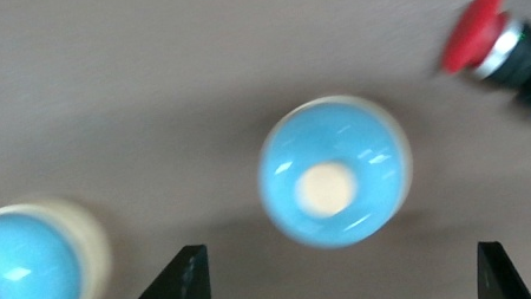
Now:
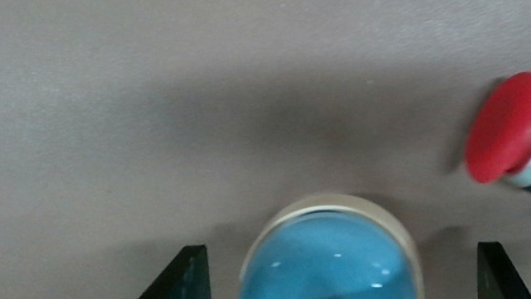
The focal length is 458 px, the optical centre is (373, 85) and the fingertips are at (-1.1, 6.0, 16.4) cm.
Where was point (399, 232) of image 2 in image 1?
[391, 122]
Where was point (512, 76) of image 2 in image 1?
out of view
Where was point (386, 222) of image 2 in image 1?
[381, 114]
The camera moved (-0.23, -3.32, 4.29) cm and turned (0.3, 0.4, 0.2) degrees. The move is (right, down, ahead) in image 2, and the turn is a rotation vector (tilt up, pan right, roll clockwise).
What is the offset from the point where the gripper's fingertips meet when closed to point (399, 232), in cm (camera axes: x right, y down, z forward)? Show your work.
In image 1: (391, 122)
Lens distortion: small
With the camera's turn undone = (391, 122) rotated by (-0.3, -0.4, -0.2) degrees = (388, 124)
Shift in y = 124 - 232 = -108 px
Pixels from centre = 124 - 85 = 39 px
Depth = (focal length * move down - pixels from centre * move ahead) / shift = (458 * (-3.32) - 39 * 4.29) / (-108) = (-1520.56 - 167.31) / (-108) = -1687.87 / (-108) = 15.6 cm
Right of the camera = (x - centre x) * depth / focal length = (399 - 373) * 15.6 / 458 = 0.9 cm
Down from the camera = (y - centre y) * depth / focal length = (232 - 85) * 15.6 / 458 = 5.0 cm
Offset = (right, down, depth) - fingertips = (0.9, 5.0, 15.6) - (-1.1, 6.0, 16.4) = (2.0, -1.0, -0.8) cm
Would closing now pinch that exact spot? maybe
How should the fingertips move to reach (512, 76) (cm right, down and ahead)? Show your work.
In image 1: out of view, so can't triangulate
Depth by eye ~ 14.7 cm
Right of the camera = (x - centre x) * depth / focal length = (512 - 373) * 14.7 / 458 = 4.5 cm
Down from the camera = (y - centre y) * depth / focal length = (76 - 85) * 14.7 / 458 = -0.3 cm
Offset = (right, down, depth) - fingertips = (4.5, -0.3, 14.7) - (-1.1, 6.0, 16.4) = (5.6, -6.3, -1.7) cm
Would closing now pinch that exact spot? no
